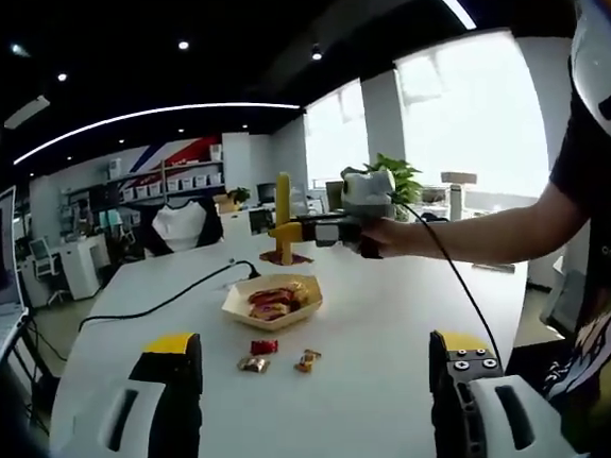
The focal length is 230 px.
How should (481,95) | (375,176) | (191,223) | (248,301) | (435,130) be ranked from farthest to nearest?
(435,130) → (481,95) → (191,223) → (248,301) → (375,176)

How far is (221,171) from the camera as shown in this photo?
15.338ft

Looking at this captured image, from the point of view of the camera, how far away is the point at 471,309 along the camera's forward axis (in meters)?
0.314

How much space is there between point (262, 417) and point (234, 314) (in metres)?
0.209

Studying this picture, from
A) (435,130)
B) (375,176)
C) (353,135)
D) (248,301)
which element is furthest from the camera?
(353,135)

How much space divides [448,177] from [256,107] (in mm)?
4203

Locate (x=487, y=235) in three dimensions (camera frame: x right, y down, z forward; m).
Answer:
(0.244, 0.006, 0.228)

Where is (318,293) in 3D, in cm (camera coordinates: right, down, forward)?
(2.5, 12.8, 43.0)

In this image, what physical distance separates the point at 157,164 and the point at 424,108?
5.179 m

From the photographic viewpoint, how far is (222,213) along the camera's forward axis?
286.6cm

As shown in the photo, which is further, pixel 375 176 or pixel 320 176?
pixel 320 176

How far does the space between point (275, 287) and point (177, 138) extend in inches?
208.39

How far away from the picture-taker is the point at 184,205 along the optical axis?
110.5 centimetres

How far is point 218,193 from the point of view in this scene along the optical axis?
15.222 feet

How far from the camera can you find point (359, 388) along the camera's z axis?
21.4 centimetres

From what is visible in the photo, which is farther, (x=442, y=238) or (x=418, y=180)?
(x=418, y=180)

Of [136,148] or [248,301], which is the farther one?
[136,148]

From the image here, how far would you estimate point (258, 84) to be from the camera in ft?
10.314

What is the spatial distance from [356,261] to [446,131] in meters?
2.207

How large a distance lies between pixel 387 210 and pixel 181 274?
26.65 inches

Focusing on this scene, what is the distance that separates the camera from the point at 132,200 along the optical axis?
366.9 cm

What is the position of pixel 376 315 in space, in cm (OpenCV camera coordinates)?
(12.9, 15.6, 37.2)

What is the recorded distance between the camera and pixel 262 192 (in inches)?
131.57
